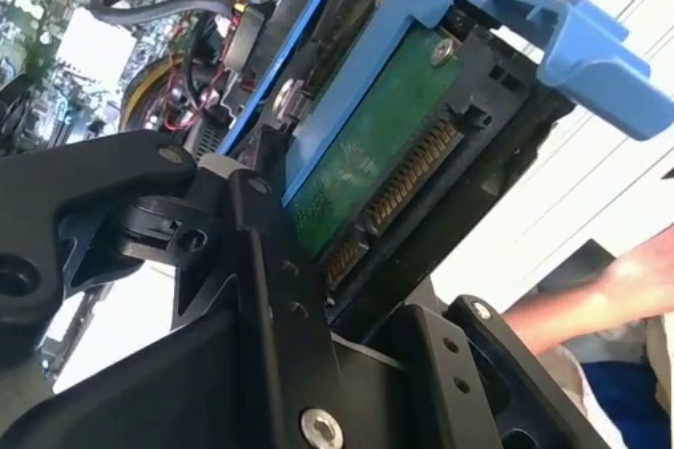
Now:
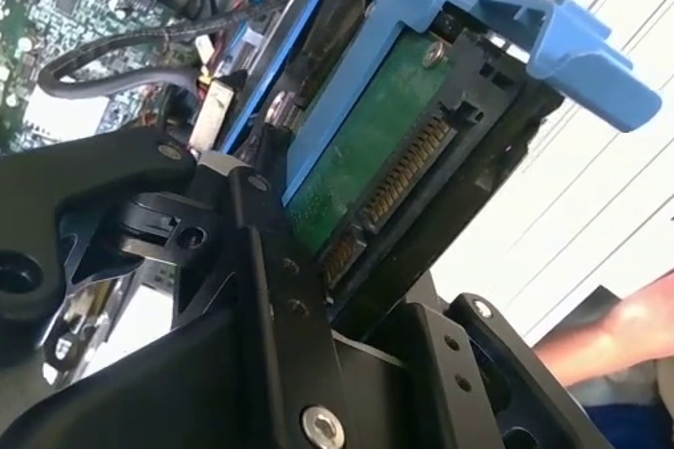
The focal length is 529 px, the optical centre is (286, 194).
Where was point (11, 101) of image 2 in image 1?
[44, 39]
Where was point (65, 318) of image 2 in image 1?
hidden
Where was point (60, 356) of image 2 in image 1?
hidden
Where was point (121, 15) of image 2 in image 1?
out of view
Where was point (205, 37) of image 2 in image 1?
out of view
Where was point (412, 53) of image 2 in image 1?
moved
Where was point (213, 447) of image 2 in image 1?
on the gripper
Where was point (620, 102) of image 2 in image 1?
moved
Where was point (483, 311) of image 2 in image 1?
on the gripper
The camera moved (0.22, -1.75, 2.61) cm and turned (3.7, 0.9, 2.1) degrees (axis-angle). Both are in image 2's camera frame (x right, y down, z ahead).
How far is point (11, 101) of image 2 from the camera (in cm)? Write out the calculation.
Same point in image 1: (44, 39)
Lens distortion: small
With the camera's turn undone = (44, 39) rotated by (-3.7, -0.9, -2.1) degrees = (33, 83)
Disparity in x = 33 - 11 = 22 px
Pixels from centre = 33 - 286 = -253 px
Depth = (focal length × move right - pixels from centre × move ahead) / disparity = (529 × 0.22 - (-253) × 2.61) / 22 = (116.38 - (-660.33)) / 22 = 776.71 / 22 = 35.3 cm
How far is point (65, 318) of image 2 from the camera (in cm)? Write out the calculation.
Same point in image 1: hidden, so can't triangulate
Depth ≈ 41.0 cm
